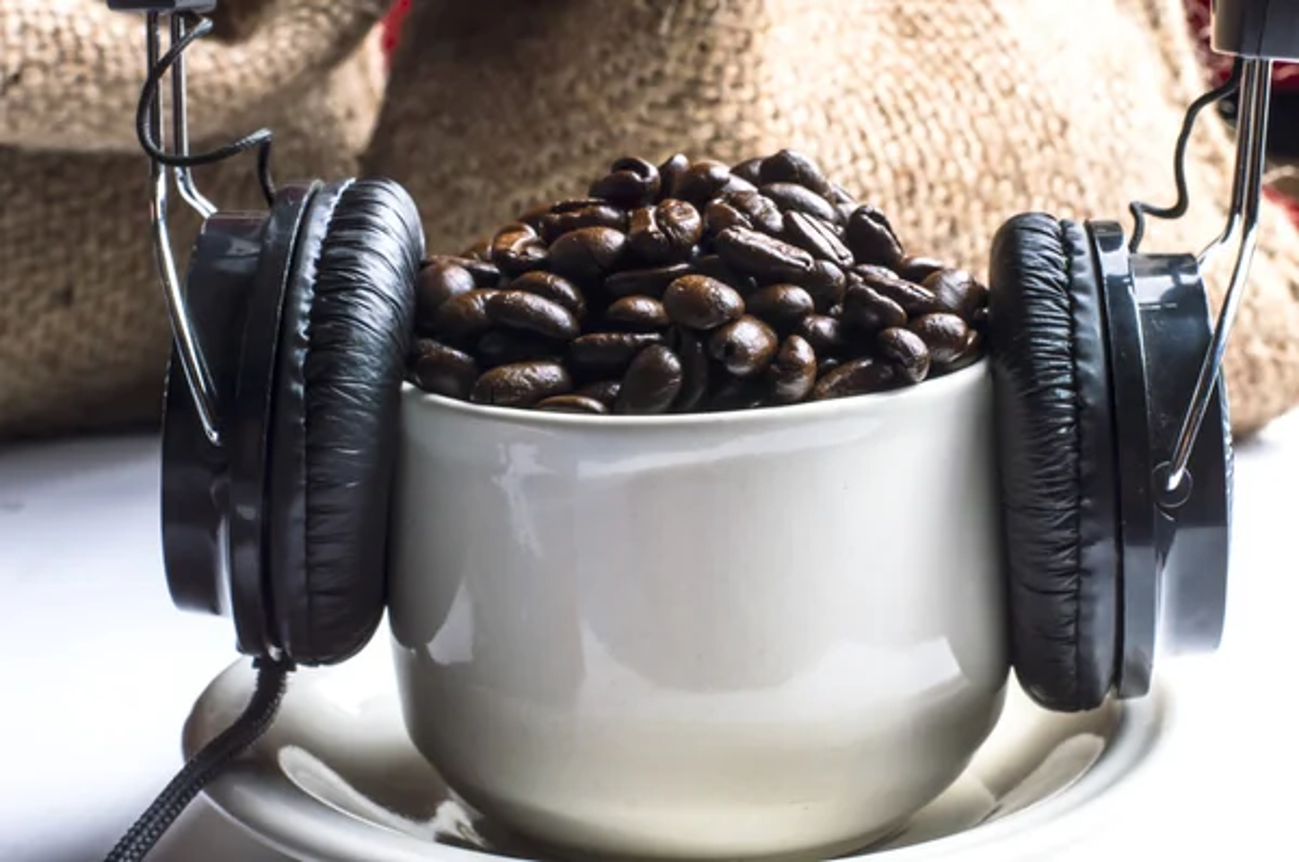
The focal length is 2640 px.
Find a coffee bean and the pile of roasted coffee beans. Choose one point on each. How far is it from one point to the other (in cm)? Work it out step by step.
Coffee bean: pixel (763, 256), depth ≈ 34.3 cm
Pile of roasted coffee beans: pixel (691, 297), depth ≈ 33.6 cm
Gap in the image plane ≈ 1.1 cm
Depth gap = 34.3 − 33.6 = 0.7 cm
Distance = √(gap in the image plane² + depth gap²) = √(1.1² + 0.7²) = 1.3 cm
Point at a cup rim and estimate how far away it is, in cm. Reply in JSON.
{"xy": [702, 421], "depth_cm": 32.7}
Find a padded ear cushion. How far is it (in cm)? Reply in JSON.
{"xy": [1057, 462], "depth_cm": 33.8}
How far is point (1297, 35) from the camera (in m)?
0.343
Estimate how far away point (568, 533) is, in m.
0.335
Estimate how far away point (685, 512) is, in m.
0.332
